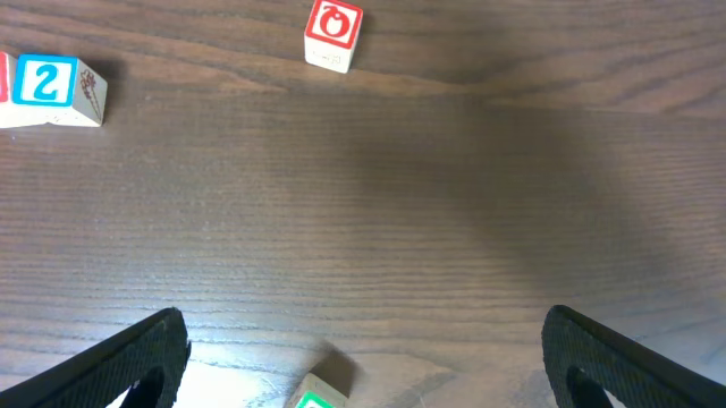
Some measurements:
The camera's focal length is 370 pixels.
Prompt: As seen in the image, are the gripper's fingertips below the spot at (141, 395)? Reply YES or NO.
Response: NO

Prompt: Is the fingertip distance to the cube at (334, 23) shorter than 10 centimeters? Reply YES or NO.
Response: NO

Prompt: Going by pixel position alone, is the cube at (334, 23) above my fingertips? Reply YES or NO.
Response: YES

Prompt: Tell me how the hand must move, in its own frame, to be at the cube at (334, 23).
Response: 1.7 centimeters to the left, 7.8 centimeters up and 17.4 centimeters forward

